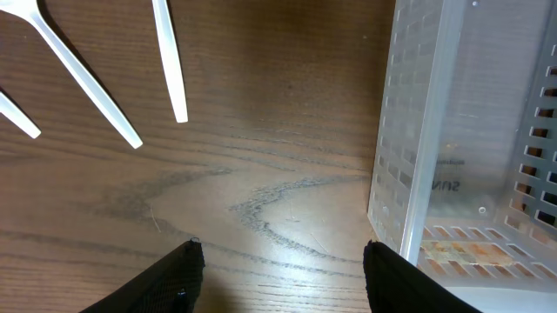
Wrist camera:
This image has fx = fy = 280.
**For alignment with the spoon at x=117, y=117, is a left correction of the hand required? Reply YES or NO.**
YES

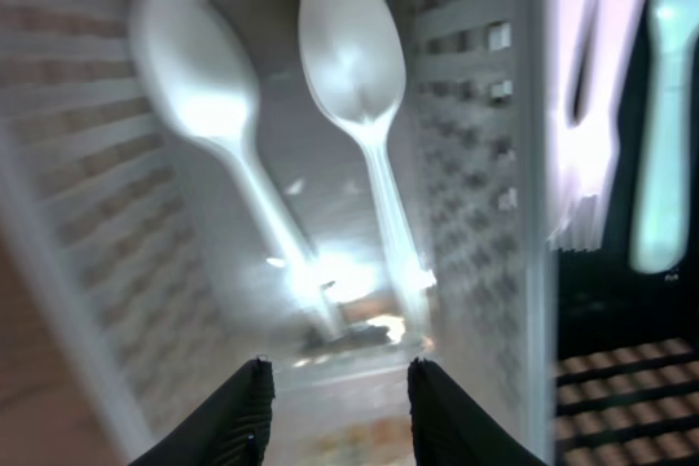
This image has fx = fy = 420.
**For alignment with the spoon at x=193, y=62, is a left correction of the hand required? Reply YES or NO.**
YES

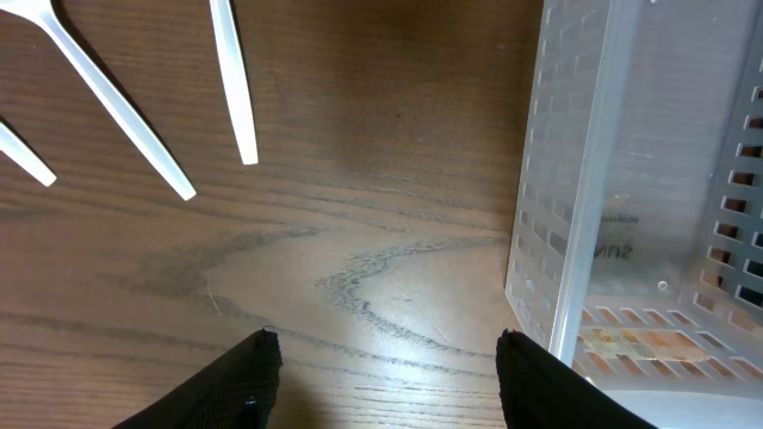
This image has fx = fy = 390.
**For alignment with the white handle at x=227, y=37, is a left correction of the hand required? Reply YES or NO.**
YES

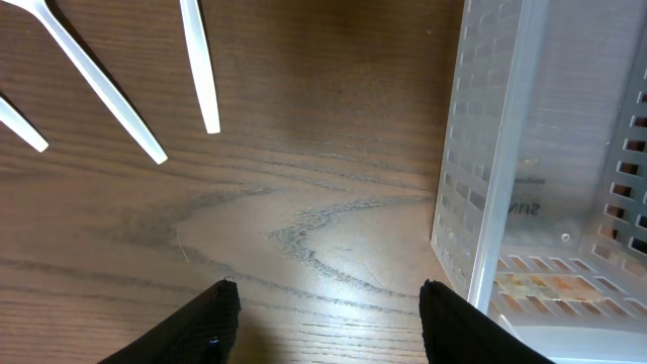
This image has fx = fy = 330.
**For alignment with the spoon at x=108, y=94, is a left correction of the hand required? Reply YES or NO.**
YES

